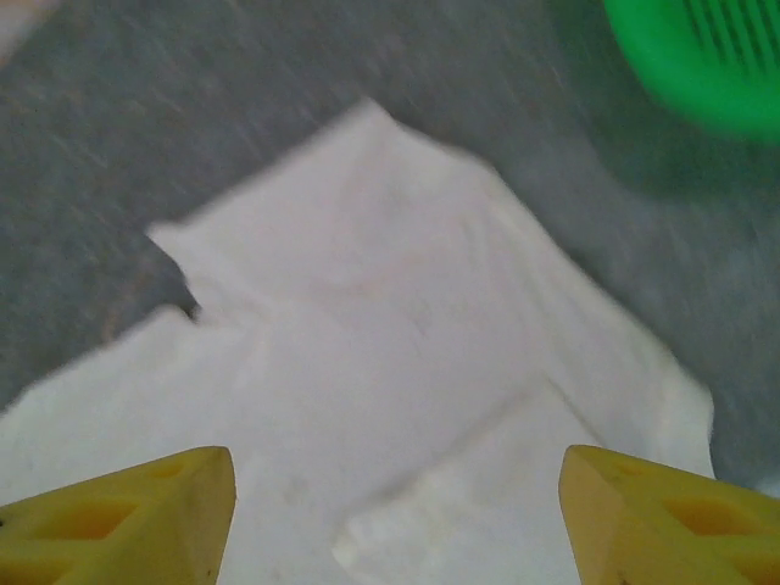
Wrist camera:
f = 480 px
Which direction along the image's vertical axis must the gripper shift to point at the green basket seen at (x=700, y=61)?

Up

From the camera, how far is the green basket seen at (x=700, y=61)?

15.5 centimeters

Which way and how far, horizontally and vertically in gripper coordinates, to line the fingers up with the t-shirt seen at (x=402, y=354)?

Right 0.4 centimeters / down 9.4 centimeters

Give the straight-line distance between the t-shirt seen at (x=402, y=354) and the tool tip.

20.4 centimeters

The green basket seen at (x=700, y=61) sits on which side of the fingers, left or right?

Right

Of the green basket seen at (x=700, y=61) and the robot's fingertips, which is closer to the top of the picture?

The green basket seen at (x=700, y=61)

